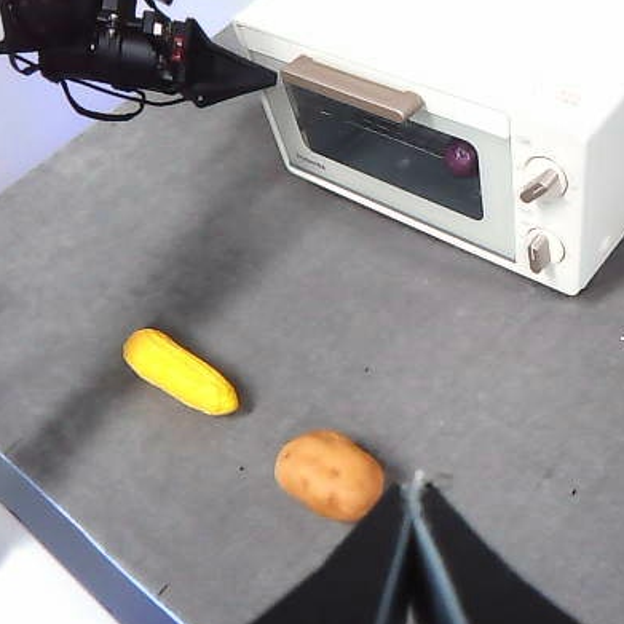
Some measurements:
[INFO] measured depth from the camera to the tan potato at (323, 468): 54.6 centimeters
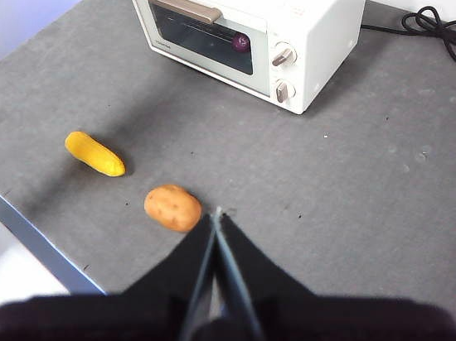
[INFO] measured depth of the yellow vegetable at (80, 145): 65.3 centimeters
